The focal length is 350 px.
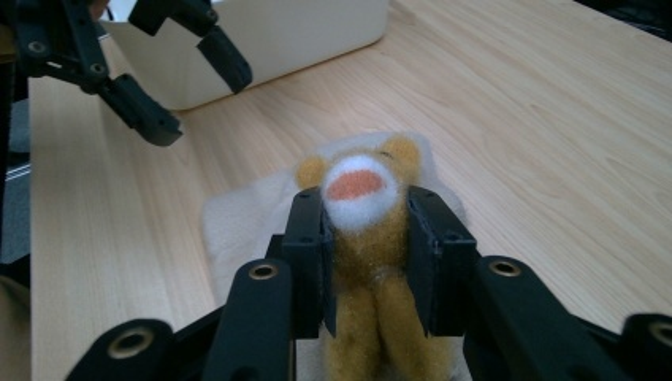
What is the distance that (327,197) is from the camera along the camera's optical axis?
90 mm

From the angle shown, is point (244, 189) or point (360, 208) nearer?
point (360, 208)

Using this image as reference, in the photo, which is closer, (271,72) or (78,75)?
(78,75)

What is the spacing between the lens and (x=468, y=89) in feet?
1.077

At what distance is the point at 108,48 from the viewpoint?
418 millimetres

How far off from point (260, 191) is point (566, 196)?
22.6 cm

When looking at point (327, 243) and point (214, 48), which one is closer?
point (327, 243)

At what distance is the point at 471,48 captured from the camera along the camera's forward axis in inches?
14.54

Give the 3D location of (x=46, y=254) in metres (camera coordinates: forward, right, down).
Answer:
(0.251, -0.212, 0.047)

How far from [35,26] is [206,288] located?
16.6 cm

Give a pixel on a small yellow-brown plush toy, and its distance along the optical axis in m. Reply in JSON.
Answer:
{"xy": [358, 186], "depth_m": 0.088}

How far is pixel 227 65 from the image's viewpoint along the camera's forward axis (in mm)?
239

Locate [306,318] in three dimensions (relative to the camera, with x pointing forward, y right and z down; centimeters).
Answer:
(7.5, -0.6, 2.8)

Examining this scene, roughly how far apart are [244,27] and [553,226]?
0.291m

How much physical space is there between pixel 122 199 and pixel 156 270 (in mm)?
78

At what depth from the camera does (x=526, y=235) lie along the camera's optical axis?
9.27 inches

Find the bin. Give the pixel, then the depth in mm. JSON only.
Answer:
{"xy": [278, 40], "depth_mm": 324}

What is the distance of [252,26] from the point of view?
0.990 ft

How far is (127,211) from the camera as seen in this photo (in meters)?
0.268
